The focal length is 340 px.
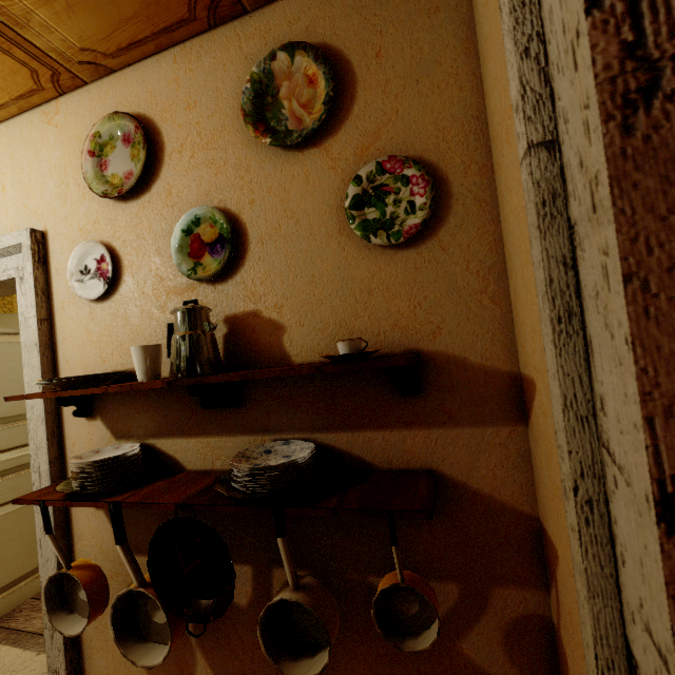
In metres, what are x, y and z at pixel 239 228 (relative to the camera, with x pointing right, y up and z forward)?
(-0.38, 0.43, 1.33)

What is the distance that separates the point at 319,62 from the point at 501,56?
655mm

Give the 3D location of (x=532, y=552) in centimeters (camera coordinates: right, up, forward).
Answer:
(60, -66, 104)

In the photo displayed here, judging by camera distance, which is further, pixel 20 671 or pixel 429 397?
pixel 20 671

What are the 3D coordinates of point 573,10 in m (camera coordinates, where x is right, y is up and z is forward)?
(0.32, 0.44, 0.46)

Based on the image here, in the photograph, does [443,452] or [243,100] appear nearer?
[443,452]

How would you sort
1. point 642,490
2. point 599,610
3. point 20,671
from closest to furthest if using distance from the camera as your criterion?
point 642,490, point 599,610, point 20,671

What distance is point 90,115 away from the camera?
5.09 ft

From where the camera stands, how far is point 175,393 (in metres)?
1.42

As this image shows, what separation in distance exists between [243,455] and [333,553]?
488mm

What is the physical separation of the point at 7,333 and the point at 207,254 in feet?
7.49

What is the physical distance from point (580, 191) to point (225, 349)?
120 cm

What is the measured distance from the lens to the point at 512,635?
1.05 meters

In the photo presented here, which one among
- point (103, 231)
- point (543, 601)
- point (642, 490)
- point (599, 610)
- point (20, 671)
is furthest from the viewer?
point (20, 671)

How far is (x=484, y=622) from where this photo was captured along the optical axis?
3.53 ft

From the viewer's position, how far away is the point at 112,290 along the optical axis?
1516 mm

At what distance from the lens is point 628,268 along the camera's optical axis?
42cm

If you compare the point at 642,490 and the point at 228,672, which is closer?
the point at 642,490

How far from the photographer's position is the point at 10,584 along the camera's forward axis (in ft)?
7.75

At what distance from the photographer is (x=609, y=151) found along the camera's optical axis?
1.39 feet

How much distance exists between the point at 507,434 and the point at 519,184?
28.4 inches

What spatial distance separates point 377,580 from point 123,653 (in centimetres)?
93

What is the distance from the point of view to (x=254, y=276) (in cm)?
131
